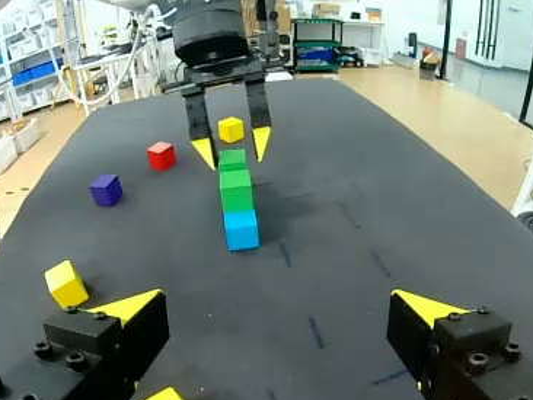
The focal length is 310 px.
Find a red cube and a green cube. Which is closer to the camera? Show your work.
Red cube: at (160, 154), depth ≈ 41.0 cm
Green cube: at (236, 186), depth ≈ 28.3 cm
Compare the depths: 28.3 < 41.0
Closer to the camera: green cube
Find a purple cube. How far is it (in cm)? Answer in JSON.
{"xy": [107, 186], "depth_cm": 33.7}
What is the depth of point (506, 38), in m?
2.78
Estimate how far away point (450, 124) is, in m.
2.59
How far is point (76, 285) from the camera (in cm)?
21.8
